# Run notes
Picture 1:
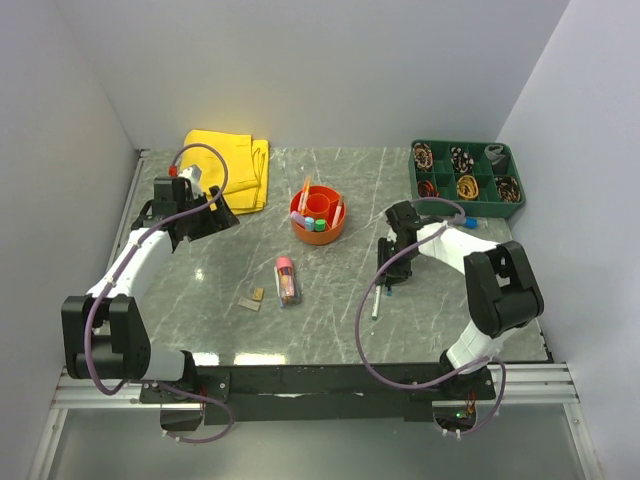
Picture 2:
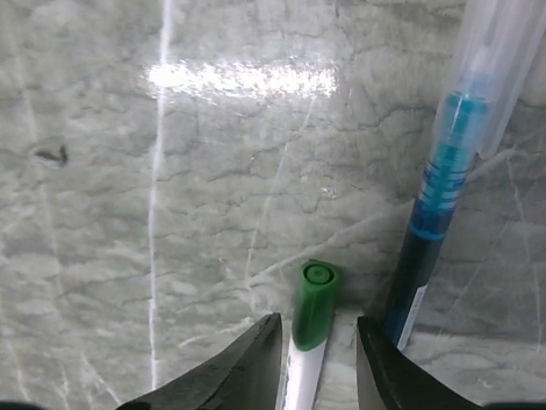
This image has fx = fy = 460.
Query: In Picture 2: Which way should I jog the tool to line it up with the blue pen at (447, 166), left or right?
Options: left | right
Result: right
